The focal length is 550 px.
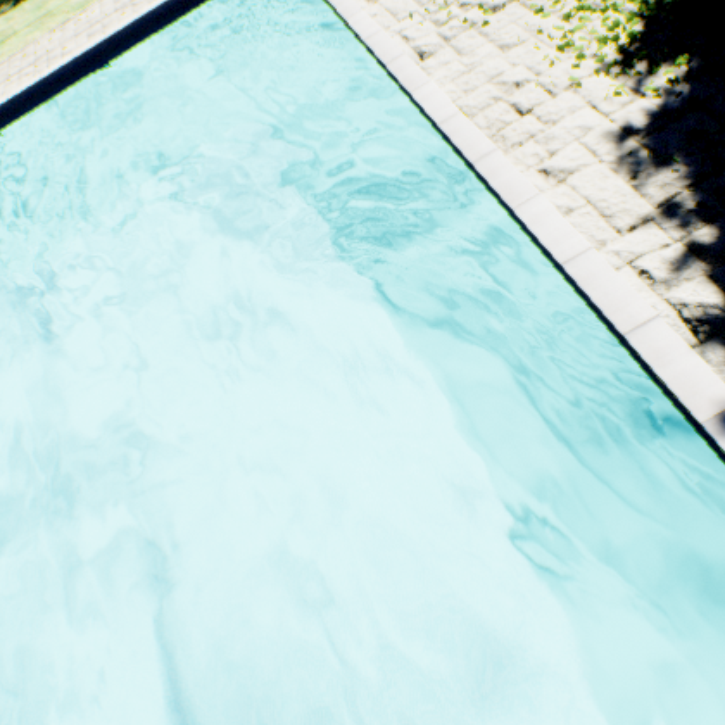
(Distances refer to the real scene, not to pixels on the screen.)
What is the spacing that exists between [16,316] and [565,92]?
1262cm

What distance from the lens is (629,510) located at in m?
5.75

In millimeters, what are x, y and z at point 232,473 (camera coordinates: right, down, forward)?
(-1821, 1534, 8158)

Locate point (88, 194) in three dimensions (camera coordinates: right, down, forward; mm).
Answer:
(-6813, -4275, 13878)

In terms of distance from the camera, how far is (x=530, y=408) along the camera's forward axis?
6729 mm

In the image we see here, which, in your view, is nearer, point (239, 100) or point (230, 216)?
point (230, 216)

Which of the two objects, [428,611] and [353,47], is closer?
[428,611]

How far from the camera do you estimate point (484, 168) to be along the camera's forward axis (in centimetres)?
544

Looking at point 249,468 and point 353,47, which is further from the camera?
point 353,47

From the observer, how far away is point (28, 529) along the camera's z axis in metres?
9.31

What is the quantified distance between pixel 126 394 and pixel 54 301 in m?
4.31

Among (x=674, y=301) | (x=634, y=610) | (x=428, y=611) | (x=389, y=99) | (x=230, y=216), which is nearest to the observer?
(x=674, y=301)

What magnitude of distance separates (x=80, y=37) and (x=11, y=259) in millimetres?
5480

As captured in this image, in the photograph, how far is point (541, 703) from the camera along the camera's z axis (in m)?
5.34

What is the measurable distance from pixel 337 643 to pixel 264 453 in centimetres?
270

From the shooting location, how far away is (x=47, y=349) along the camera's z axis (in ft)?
38.6

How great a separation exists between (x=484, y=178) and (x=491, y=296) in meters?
2.61

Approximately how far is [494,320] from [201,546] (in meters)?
4.99

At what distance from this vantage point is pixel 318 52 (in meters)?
11.8

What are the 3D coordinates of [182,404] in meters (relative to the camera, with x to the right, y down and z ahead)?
(-2.91, 0.64, 9.29)

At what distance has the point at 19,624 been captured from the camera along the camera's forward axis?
332 inches

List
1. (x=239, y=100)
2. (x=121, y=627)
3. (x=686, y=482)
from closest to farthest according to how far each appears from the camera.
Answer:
(x=686, y=482) → (x=121, y=627) → (x=239, y=100)

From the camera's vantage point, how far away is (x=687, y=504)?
5.39m
